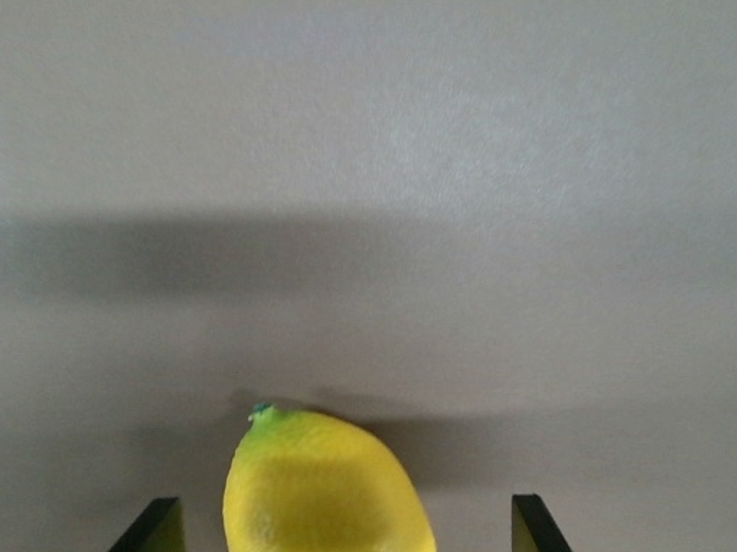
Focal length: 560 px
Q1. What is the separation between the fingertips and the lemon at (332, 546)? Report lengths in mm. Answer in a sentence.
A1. Measured at the fingertips, my distance to the lemon at (332, 546) is 15 millimetres.

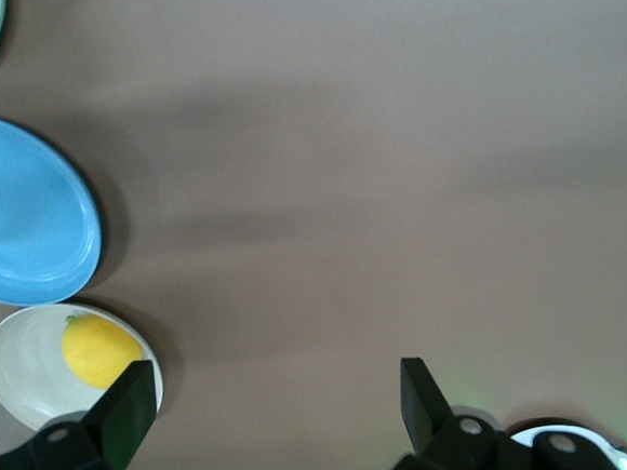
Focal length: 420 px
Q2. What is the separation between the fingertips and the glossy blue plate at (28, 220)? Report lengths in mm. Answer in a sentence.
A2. Measured at the fingertips, my distance to the glossy blue plate at (28, 220) is 357 millimetres.

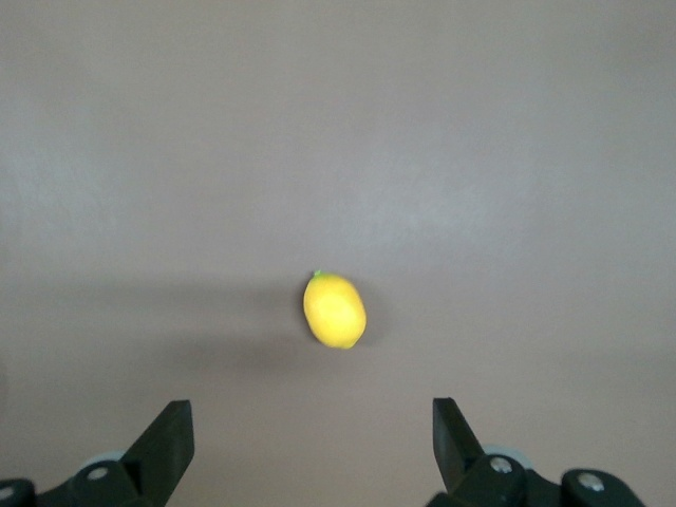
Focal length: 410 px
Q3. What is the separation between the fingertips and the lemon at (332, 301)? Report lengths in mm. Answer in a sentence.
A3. Measured at the fingertips, my distance to the lemon at (332, 301) is 274 millimetres.

